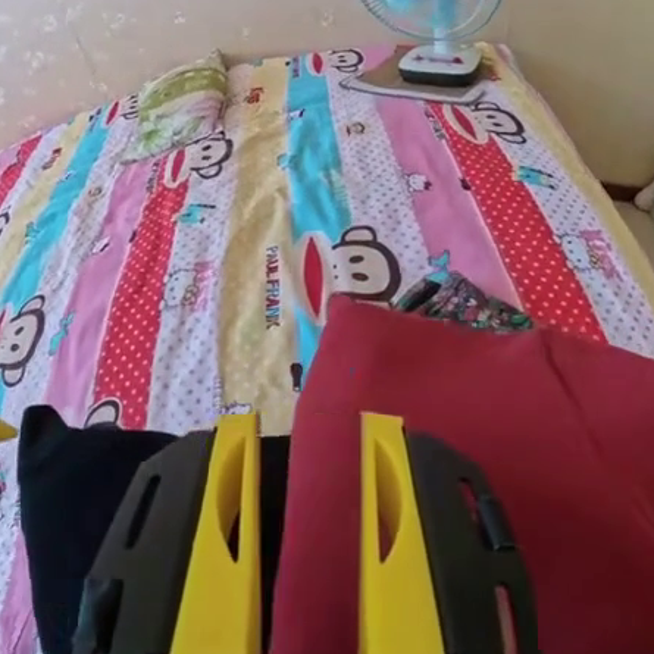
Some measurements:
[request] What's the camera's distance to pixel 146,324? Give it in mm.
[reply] Roughly 613mm.
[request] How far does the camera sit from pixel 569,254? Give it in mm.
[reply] That's 593mm.
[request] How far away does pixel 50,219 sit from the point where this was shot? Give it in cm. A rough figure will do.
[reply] It's roughly 87cm from the lens.
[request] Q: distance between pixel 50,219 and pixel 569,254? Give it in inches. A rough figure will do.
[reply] About 42in apart.
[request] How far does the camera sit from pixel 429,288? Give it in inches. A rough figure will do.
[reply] About 22in from the camera.
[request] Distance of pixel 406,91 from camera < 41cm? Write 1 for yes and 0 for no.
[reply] 0
